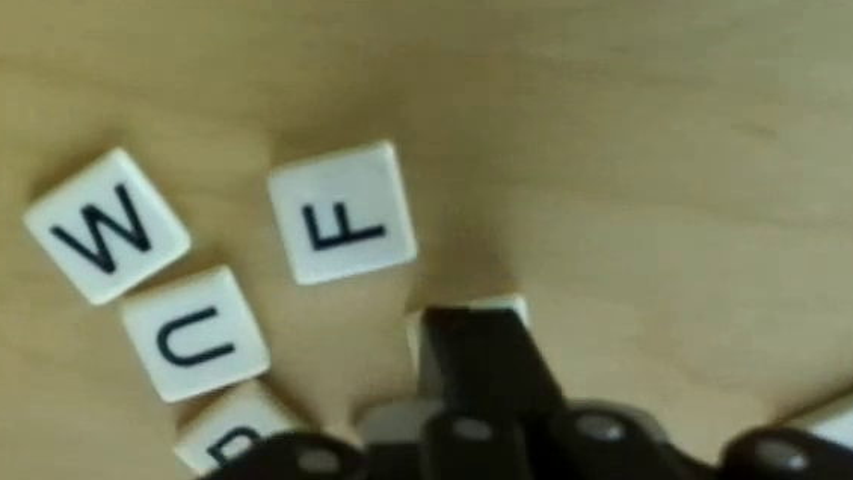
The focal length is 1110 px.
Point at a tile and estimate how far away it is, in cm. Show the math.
Pixel: (341, 213)
Endpoints: (280, 230), (404, 200)
Apparent size = sqrt((404 - 280)^2 + (230 - 200)^2) = 128 px
True size: about 1.9 cm
Distance from the camera = focal length * true size / apparent size = 1110 * 1.9 / 128 = 16.5 cm
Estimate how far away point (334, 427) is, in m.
0.18
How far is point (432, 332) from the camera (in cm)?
15.9
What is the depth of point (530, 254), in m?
0.17
